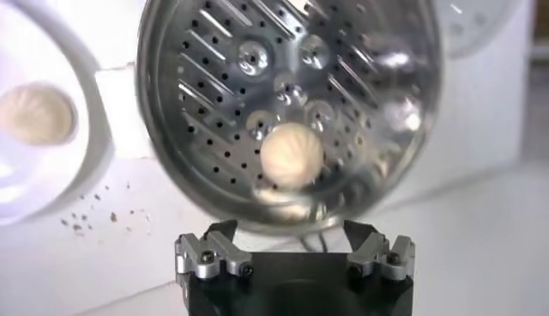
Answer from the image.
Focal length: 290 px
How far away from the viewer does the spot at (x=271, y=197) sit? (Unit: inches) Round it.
14
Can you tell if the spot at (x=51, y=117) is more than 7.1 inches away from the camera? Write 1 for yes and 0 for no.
1
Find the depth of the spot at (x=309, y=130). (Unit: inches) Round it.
13
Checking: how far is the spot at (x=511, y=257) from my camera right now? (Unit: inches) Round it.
30
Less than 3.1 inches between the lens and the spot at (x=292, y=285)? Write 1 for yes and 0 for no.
0
